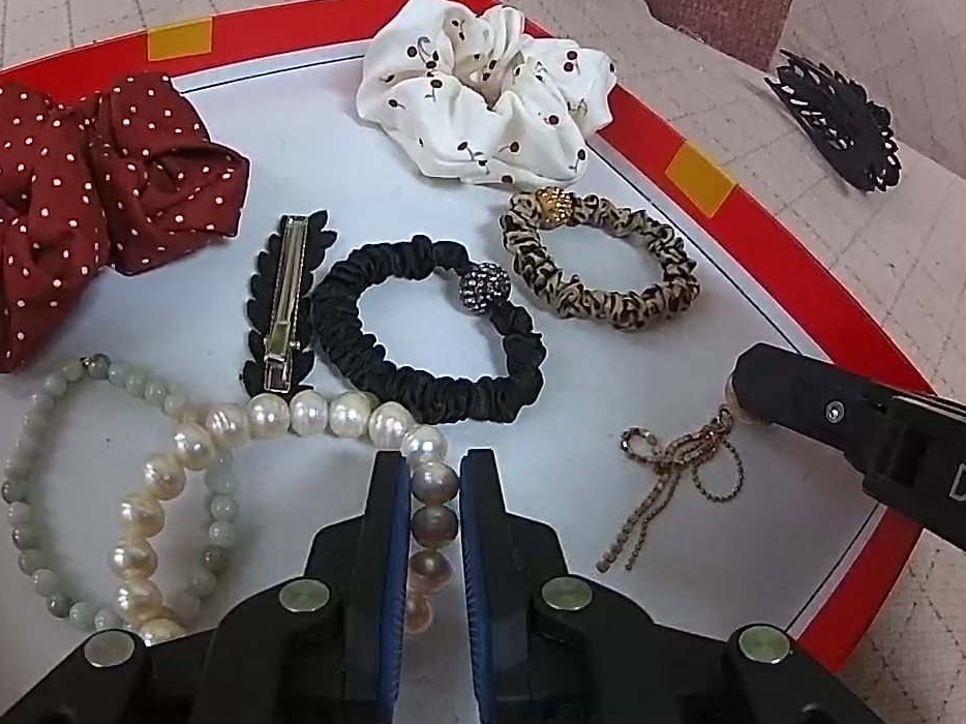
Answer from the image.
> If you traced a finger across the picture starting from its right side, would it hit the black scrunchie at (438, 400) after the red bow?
No.
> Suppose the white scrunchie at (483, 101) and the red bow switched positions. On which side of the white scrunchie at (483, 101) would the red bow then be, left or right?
Right.
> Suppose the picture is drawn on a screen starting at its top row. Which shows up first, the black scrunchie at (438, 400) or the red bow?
The red bow.
